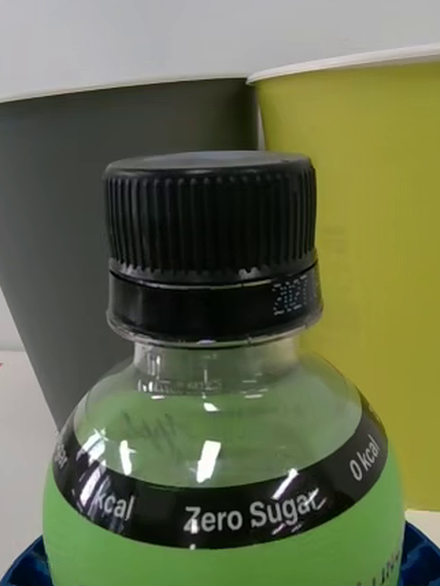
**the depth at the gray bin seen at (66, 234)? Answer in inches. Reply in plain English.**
The camera is separated from the gray bin seen at (66, 234) by 11 in.

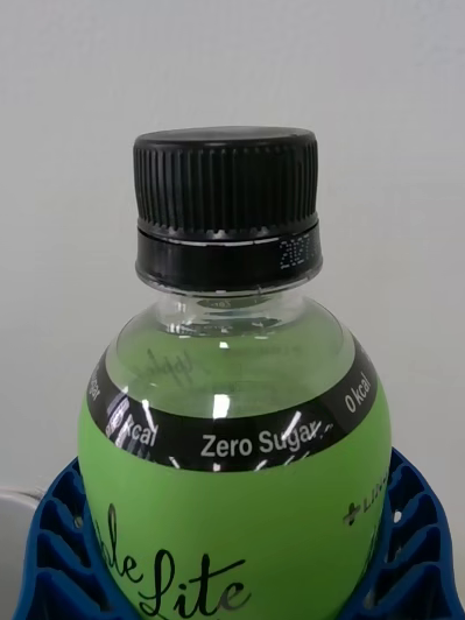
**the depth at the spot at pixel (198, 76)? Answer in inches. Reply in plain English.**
The camera is separated from the spot at pixel (198, 76) by 7 in.

